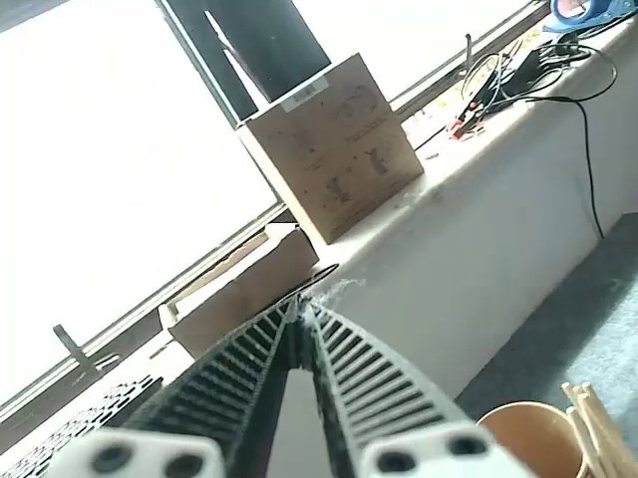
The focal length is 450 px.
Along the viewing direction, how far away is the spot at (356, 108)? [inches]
22.4 inches
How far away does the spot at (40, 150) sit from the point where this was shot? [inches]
27.5 inches
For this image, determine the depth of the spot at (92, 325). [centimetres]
74.6 centimetres
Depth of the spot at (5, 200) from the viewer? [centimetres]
68.3 centimetres
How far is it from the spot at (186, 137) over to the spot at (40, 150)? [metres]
0.224 metres
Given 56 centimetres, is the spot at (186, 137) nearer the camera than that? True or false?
false
